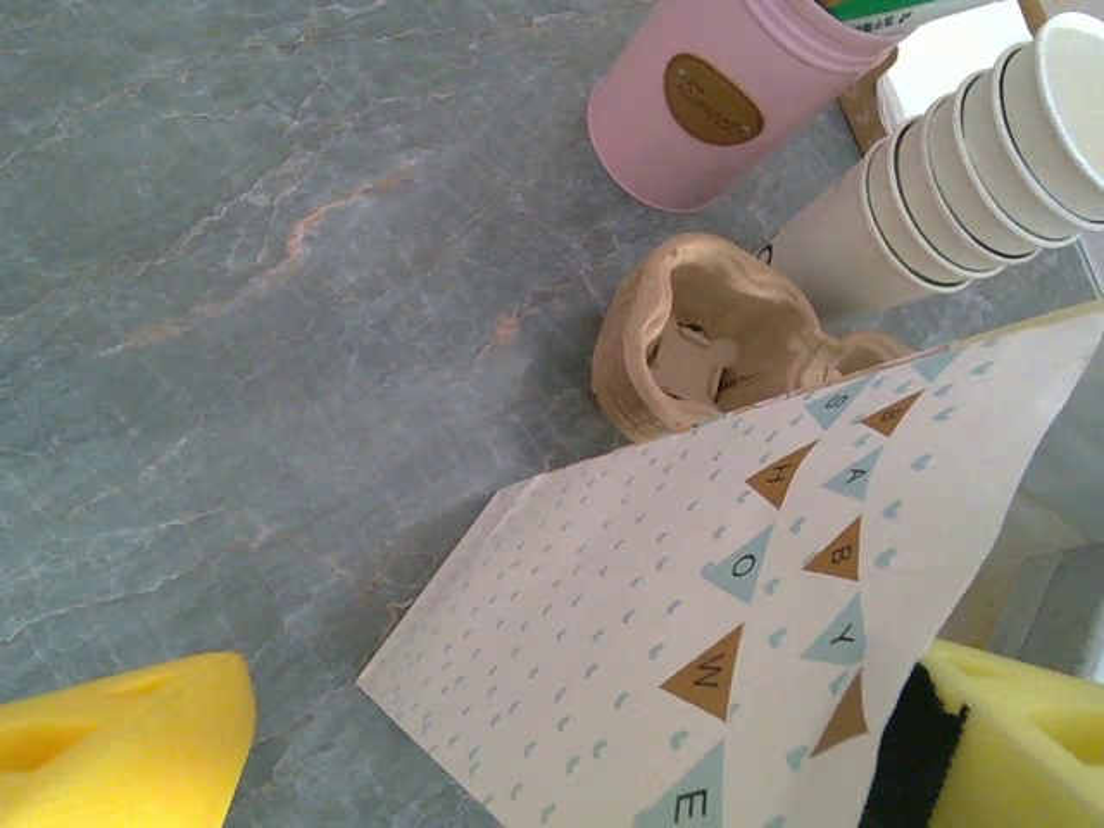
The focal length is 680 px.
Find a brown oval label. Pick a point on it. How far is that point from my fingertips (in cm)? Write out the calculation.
Where the fingertips would meet: at (552, 666), depth ≈ 9.4 cm
Brown oval label: at (711, 107), depth ≈ 34.0 cm
Forward = object depth - fingertip depth = 34.0 - 9.4 = 24.6 cm
Right of the fingertips ≈ 8.4 cm
Down from the fingertips ≈ -19.0 cm
Total distance = √(forward² + right² + down²) = √(24.6² + 8.4² + (-19.0)²) = 32.2 cm
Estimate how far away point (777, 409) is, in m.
0.160
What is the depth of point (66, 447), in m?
0.275
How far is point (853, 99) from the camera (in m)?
0.505
